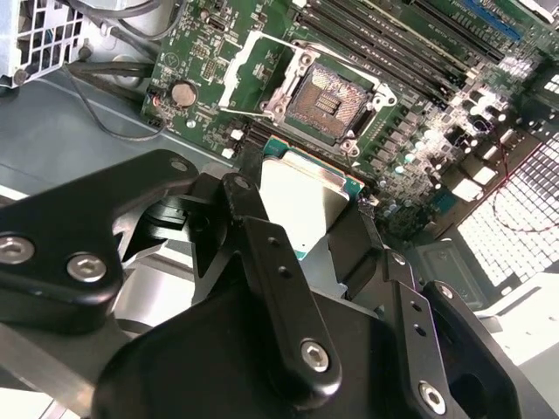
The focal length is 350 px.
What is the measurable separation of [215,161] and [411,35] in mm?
194

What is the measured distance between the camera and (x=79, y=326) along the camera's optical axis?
0.060 meters

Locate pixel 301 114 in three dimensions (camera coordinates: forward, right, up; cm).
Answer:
(30.3, 2.0, 8.2)

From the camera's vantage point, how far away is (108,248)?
6.9 centimetres

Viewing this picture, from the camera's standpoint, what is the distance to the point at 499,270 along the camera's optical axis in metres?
0.270

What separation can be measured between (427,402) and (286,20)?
0.270 meters

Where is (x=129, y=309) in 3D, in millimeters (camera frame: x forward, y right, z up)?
(379, -164, -112)

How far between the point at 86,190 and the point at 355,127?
0.873 ft

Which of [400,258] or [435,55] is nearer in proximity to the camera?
[400,258]

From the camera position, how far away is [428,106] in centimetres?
29.9

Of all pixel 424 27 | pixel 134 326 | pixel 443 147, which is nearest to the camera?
pixel 424 27

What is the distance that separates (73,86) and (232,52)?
0.139 metres

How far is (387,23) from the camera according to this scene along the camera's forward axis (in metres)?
0.261

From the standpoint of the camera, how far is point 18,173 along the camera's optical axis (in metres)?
0.198

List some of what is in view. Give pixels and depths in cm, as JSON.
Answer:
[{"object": "cpu cover", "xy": [235, 71], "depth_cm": 28.6}]

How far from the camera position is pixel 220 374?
6.1 cm

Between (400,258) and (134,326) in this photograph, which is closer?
(400,258)

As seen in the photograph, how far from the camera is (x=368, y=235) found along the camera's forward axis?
0.134 meters
